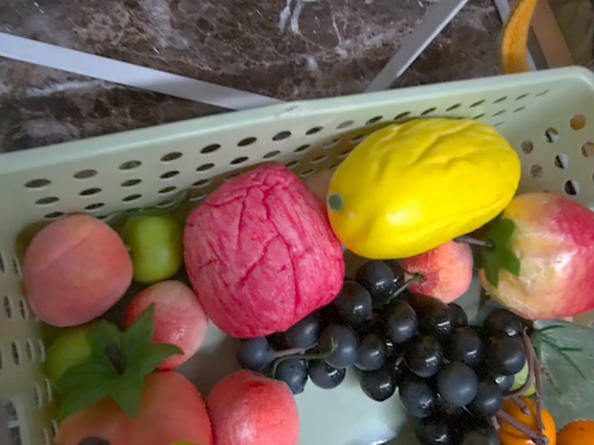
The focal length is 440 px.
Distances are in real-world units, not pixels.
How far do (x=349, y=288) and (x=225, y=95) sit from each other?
0.411 feet

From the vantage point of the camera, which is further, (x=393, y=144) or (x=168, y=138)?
(x=393, y=144)

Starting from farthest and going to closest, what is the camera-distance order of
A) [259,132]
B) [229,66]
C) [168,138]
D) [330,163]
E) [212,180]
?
1. [229,66]
2. [330,163]
3. [212,180]
4. [259,132]
5. [168,138]

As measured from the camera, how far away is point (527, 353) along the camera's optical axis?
0.235 metres

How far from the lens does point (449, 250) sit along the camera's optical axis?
0.223m

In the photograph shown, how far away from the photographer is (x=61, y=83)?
221 mm

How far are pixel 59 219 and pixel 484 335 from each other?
206 millimetres

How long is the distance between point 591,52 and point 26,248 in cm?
35.2

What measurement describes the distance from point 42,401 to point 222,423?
0.066 metres

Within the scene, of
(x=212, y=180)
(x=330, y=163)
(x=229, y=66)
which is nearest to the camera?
(x=212, y=180)

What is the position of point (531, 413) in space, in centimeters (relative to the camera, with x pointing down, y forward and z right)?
(9.1, 23.2, 11.9)

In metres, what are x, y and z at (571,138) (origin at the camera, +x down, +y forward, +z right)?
(-0.043, 0.242, 0.147)

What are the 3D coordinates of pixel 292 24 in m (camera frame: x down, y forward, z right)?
(-0.117, 0.277, -0.004)

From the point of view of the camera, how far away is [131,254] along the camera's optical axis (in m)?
0.187

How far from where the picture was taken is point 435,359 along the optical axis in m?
0.209

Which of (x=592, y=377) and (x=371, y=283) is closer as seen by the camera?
(x=371, y=283)

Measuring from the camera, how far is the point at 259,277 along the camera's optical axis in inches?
6.51

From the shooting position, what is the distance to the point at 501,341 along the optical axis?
0.220m

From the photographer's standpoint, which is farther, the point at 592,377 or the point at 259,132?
the point at 592,377

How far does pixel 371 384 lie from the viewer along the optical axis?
0.706 ft

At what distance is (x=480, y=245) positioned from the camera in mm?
229

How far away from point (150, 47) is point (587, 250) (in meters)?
0.240

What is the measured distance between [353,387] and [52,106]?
0.203m
